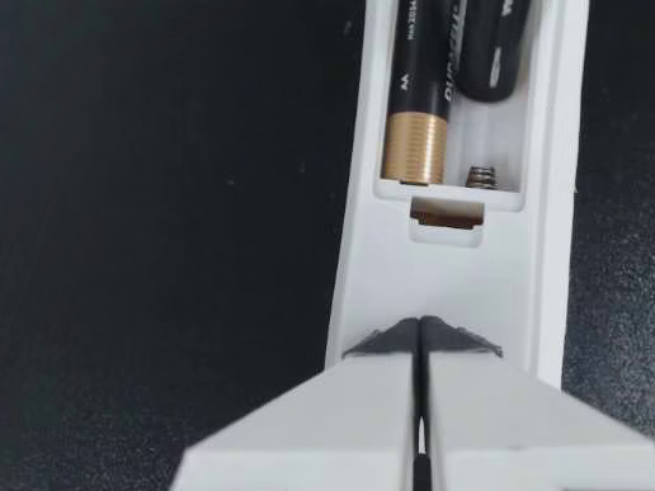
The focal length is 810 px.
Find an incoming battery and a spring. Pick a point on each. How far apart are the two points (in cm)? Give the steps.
Incoming battery: pixel (489, 57), depth ≈ 17.6 cm
Spring: pixel (479, 175), depth ≈ 18.0 cm
Gap in the image plane ≈ 2.5 cm
Depth gap = 18.0 − 17.6 = 0.4 cm
Distance = √(gap in the image plane² + depth gap²) = √(2.5² + 0.4²) = 2.5 cm
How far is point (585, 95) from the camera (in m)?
0.20
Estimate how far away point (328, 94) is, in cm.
20.1
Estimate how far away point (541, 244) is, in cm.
17.3
